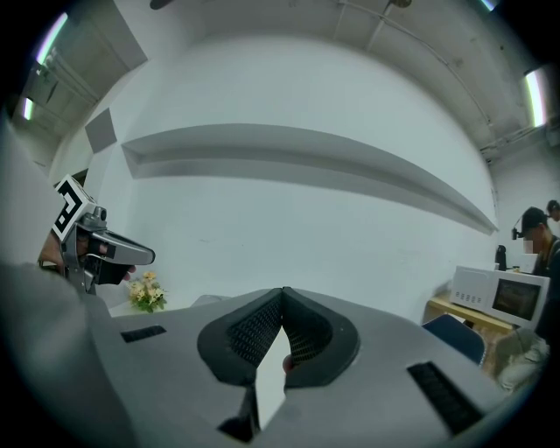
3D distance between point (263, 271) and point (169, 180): 634 mm
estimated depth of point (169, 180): 526 mm
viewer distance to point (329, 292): 520 mm
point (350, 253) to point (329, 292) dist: 197 mm
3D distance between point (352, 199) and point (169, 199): 865 mm
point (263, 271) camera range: 516 mm
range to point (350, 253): 539 mm
